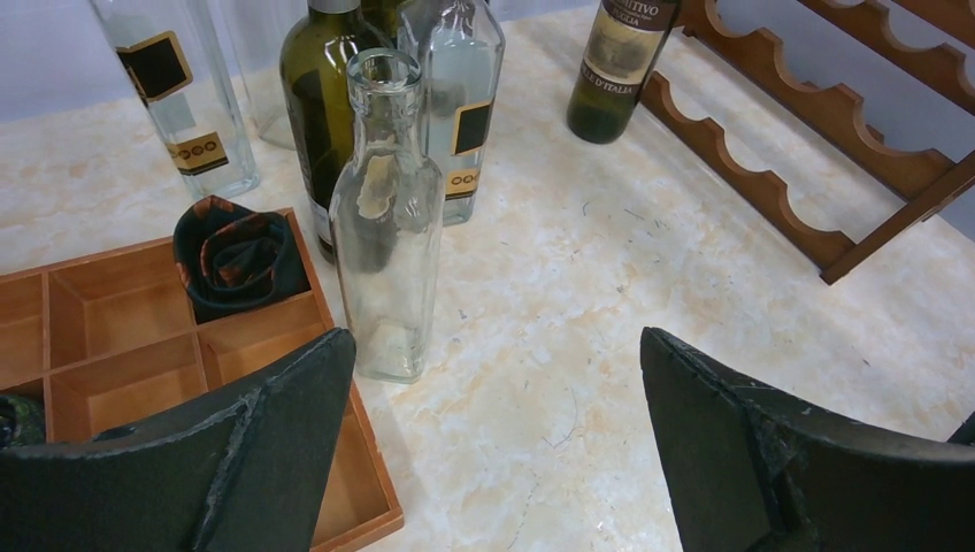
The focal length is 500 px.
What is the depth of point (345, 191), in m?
0.235
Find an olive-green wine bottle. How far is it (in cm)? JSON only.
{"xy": [635, 22], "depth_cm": 46.6}
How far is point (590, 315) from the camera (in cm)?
45.3
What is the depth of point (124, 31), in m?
0.318
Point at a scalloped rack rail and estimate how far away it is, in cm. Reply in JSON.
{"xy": [922, 175], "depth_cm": 42.1}
